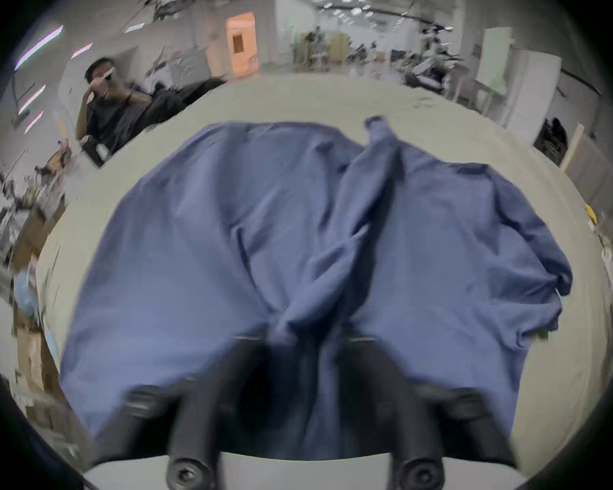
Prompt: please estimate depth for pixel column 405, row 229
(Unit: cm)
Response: It's about 14.7 centimetres away.

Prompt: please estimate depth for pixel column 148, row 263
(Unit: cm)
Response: It's about 13.3 centimetres away.

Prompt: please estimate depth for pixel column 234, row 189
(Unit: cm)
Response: It's about 16.8 centimetres away.

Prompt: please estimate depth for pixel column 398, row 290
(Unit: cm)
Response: It's about 12.0 centimetres away.

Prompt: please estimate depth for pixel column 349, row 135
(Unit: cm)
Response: It's about 23.1 centimetres away.

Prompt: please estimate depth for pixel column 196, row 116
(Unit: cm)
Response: It's about 33.7 centimetres away.

